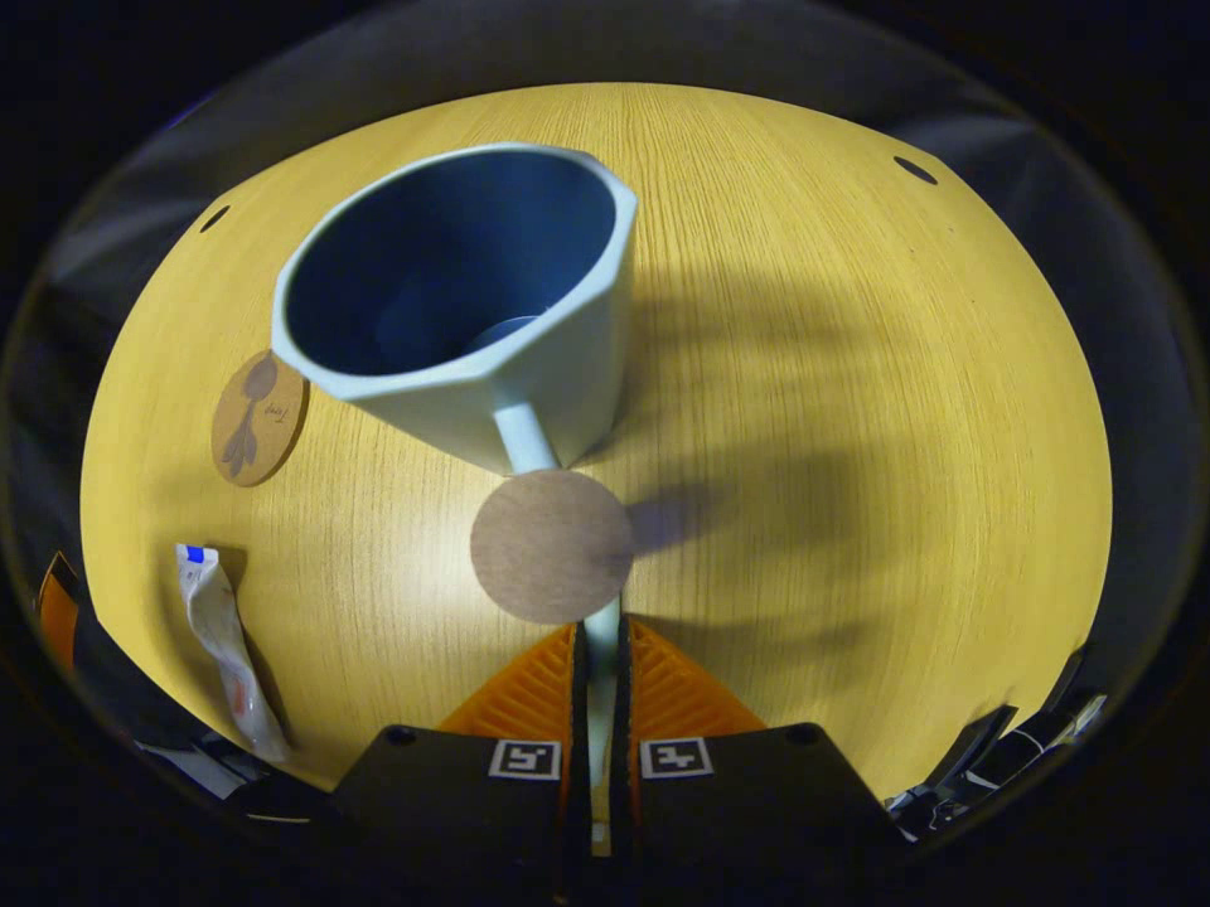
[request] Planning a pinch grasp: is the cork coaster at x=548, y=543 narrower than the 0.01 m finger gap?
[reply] No
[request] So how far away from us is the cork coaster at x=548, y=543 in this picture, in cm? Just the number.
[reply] 5.0
